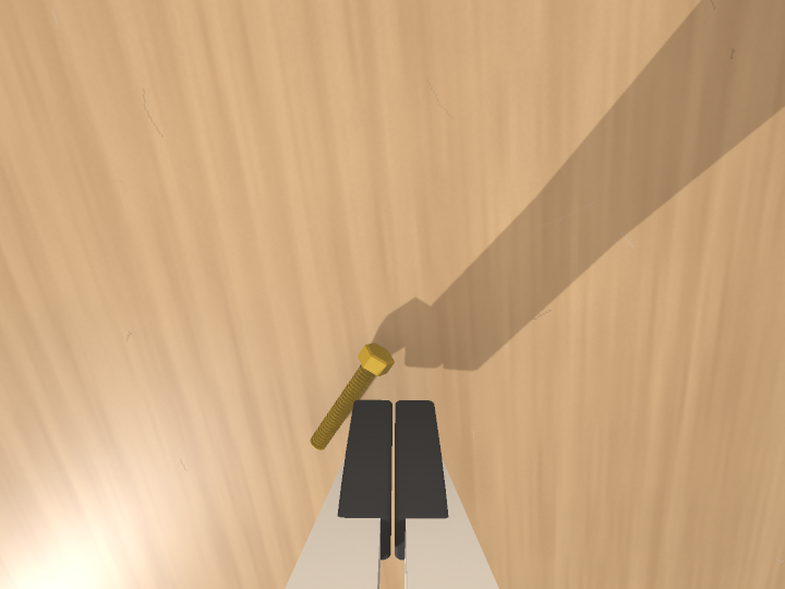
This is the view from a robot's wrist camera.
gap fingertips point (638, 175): 3 in
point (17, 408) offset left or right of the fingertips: 4 in to the left
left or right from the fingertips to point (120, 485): left
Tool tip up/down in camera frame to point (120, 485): down
